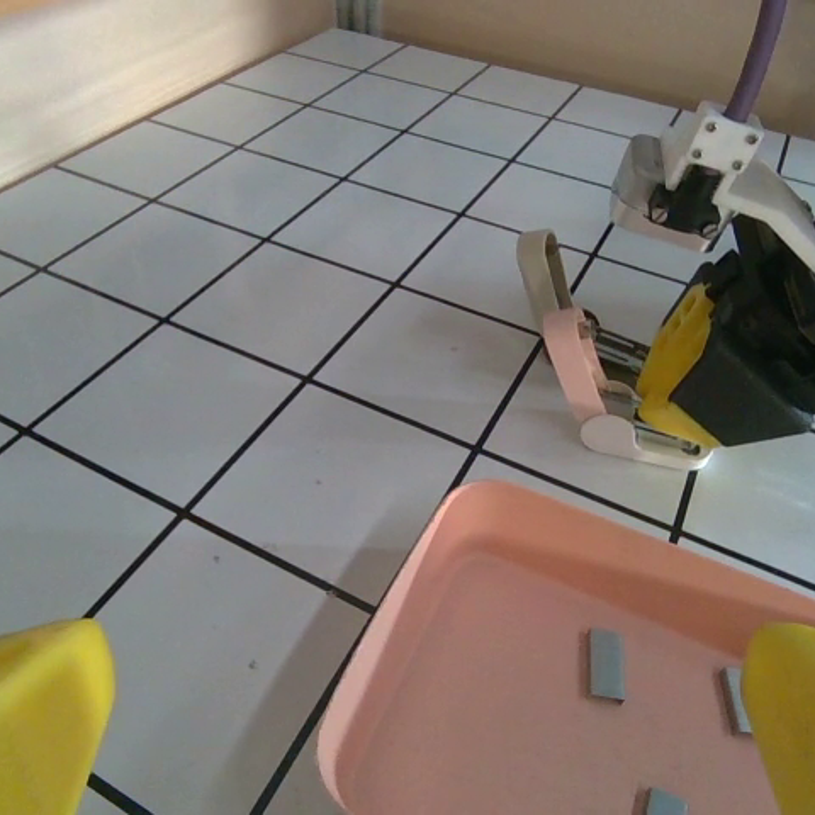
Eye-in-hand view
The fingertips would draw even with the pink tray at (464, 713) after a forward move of 101 mm.
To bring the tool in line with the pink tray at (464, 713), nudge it right.
